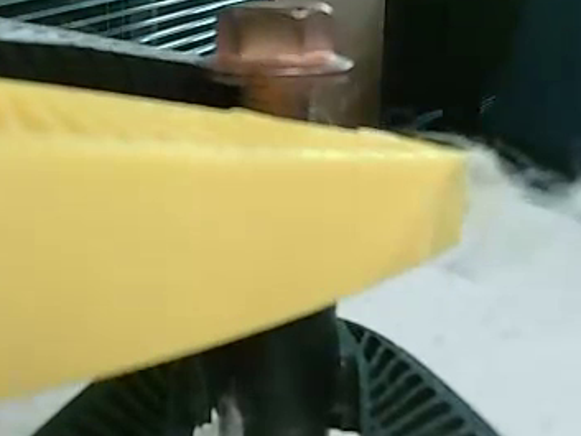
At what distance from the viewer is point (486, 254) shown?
1.317 ft

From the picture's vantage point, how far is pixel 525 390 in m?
0.31

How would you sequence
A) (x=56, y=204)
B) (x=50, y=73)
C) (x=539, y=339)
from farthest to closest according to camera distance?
(x=539, y=339) > (x=50, y=73) > (x=56, y=204)

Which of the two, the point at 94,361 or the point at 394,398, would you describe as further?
the point at 394,398

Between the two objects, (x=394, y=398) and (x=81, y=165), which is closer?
(x=81, y=165)

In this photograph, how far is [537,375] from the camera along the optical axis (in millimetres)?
322

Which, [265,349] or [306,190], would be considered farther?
[265,349]

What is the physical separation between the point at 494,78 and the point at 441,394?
437 mm

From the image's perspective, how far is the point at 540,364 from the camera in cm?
32.9

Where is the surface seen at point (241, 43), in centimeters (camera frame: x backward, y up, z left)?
(-9.7, 2.3, 0.6)

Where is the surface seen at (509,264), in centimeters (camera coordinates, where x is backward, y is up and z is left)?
(-39.5, -2.5, -11.8)

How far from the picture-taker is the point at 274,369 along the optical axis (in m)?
0.11

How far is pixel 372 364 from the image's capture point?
117 mm

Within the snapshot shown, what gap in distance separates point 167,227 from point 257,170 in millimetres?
10

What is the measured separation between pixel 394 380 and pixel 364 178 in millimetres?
45

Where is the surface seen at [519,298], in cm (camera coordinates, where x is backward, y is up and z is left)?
(-37.0, -4.1, -11.5)

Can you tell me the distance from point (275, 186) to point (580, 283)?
353 mm

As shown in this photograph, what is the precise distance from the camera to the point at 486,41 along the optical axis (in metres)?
0.52

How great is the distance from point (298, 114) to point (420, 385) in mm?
45

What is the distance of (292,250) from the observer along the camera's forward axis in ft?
0.24

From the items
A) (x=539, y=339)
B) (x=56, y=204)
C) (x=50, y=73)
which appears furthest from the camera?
(x=539, y=339)

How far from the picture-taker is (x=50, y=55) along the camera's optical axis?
9.2 centimetres

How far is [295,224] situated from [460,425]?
0.04 m
